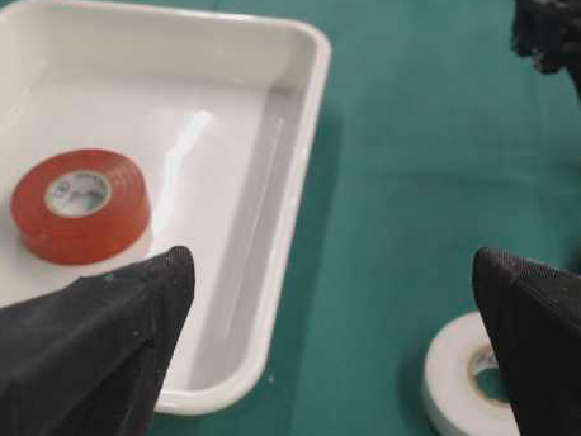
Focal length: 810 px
Query: Length of the straight line joining the red tape roll at (x=81, y=204) and point (x=419, y=284)?
1: 19.3 cm
2: 27.3 cm
Result: 1
Query: What is the distance between point (x=215, y=287) and the white tape roll at (x=472, y=387), measured point to point?
1: 27.6 cm
2: 95.5 cm
3: 51.3 cm
4: 14.8 cm
Result: 4
Query: For the white tape roll at (x=472, y=387) and the red tape roll at (x=81, y=204), whose distance to the camera is larger?
1: the red tape roll
2: the white tape roll
Result: 1
Query: Point (x=419, y=284): less than 30 cm from camera?
1: Yes
2: No
Result: 2
Query: Tell me how far into the scene point (x=143, y=430) sits, measured from the camera.
1: 14.2 cm
2: 8.0 cm
Result: 1
Query: Camera distance of point (x=215, y=287)?
1: 25.5 cm
2: 44.1 cm
3: 14.8 cm
Result: 2
